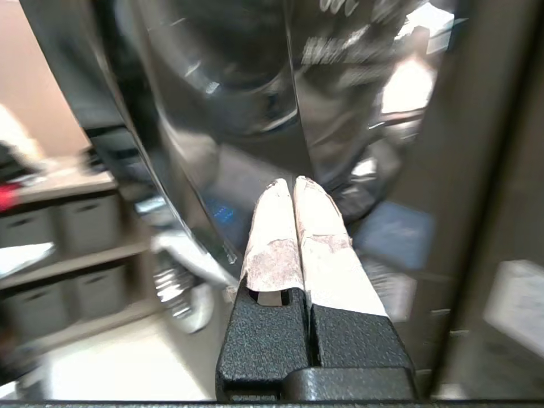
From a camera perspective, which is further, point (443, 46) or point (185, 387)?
point (185, 387)

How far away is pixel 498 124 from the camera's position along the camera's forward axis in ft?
1.487

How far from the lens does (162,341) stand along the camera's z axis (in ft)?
6.093

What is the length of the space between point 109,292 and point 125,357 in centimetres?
35.8

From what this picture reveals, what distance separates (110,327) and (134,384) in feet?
1.429

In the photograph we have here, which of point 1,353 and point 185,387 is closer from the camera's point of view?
point 1,353

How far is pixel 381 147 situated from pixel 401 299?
254 millimetres

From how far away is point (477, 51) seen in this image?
0.443m

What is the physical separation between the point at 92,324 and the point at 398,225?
1.867 metres

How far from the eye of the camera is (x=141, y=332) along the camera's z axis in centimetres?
192.7

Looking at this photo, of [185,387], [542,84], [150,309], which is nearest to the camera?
[542,84]

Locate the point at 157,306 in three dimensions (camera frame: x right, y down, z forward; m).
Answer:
(-0.621, 0.556, 1.972)

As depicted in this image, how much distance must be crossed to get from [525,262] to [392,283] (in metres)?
0.222

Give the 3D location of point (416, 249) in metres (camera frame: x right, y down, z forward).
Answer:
(0.221, 0.070, 0.569)

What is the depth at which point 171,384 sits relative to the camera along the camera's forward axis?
5.346 feet

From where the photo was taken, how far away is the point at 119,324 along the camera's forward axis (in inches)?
77.75

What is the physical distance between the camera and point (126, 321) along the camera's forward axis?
199.4 centimetres

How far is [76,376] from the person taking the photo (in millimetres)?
1667

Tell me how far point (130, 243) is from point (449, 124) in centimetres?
172.8

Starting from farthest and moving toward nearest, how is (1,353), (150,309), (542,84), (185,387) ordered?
(150,309) → (185,387) → (1,353) → (542,84)

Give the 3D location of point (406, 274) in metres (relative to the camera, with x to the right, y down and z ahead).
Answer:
(0.215, 0.113, 0.596)

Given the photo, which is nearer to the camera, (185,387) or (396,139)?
(396,139)

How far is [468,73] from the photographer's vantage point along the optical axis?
1.498 ft
